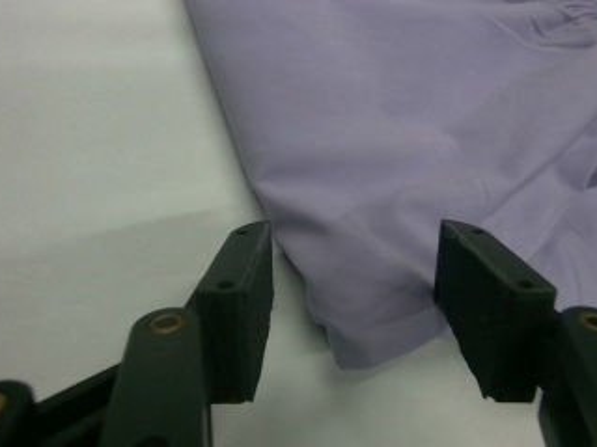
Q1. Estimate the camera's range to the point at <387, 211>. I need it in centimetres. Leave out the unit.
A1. 10.3

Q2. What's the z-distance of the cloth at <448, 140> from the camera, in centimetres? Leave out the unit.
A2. 12.9

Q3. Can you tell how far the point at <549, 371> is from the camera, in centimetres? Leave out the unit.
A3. 6.5

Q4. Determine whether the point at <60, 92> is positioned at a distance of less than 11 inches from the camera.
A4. Yes

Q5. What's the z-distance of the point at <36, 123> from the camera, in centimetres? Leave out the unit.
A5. 11.2

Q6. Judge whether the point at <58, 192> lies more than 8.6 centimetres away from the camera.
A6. Yes

